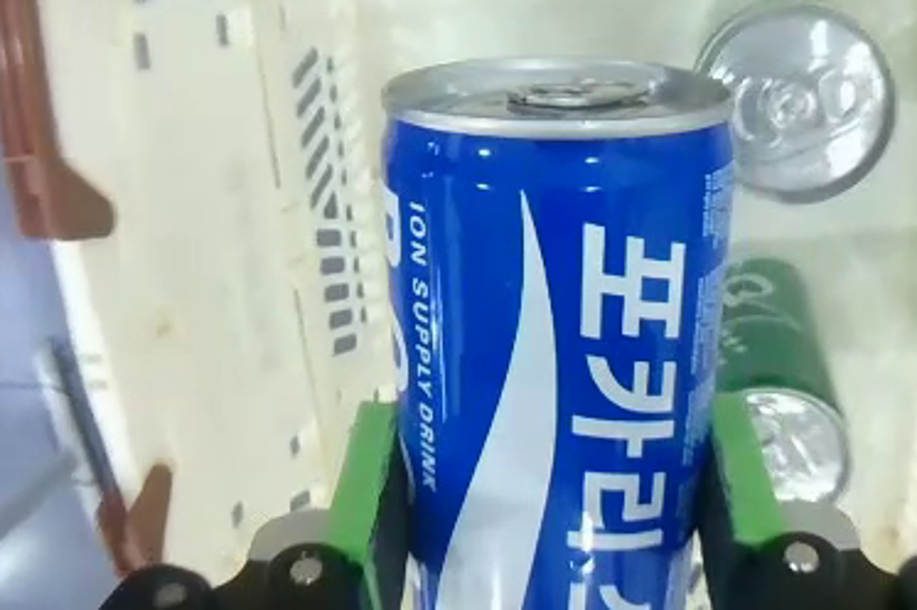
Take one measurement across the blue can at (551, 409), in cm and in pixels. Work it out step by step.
Actual size ~ 4.3 cm
Edge pixels: (399, 409), (709, 409)
Size in the image = 709 - 399 = 310 px
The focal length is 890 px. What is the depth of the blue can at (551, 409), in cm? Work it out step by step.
Distance from the camera = focal length * actual size / size in the image = 890 * 4.3 / 310 = 12.3 cm
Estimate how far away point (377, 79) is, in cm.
37.0
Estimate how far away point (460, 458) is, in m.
0.12
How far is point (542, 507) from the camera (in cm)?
11.7
